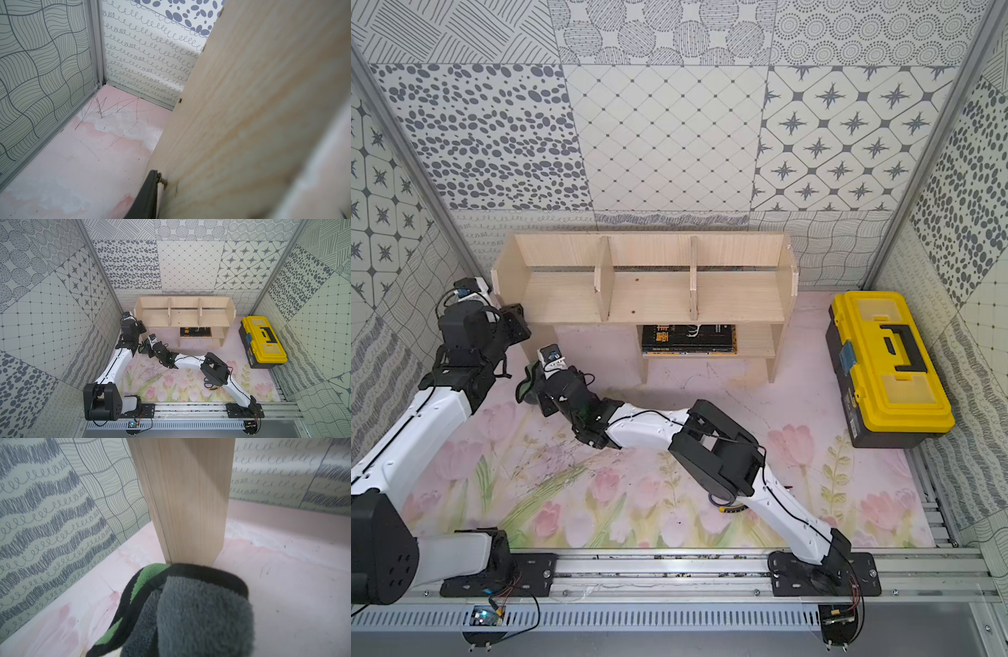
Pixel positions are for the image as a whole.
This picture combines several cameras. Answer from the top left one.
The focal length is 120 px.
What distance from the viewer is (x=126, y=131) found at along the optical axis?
37.1 centimetres

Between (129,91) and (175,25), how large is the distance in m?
0.282

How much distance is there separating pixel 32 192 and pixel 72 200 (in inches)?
2.89

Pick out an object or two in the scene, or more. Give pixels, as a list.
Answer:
- bookshelf (246, 113)

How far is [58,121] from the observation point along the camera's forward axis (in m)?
0.368

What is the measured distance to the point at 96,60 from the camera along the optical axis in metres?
0.421

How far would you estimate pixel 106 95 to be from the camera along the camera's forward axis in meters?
0.426

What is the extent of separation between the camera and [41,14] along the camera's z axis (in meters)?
0.234

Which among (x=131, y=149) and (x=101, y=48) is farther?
(x=101, y=48)

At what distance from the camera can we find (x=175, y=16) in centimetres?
31.8

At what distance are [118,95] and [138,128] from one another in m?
0.144

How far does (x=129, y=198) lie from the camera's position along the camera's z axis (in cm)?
27.7

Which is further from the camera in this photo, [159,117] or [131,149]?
[159,117]

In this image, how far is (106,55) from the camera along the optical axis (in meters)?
0.433

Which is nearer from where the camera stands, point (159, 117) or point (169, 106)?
point (159, 117)

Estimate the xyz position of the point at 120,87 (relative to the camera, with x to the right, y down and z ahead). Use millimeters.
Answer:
(-210, -72, 488)

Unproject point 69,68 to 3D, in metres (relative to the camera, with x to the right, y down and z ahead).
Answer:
(-0.290, -0.100, 0.341)

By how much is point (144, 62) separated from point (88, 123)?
246 millimetres
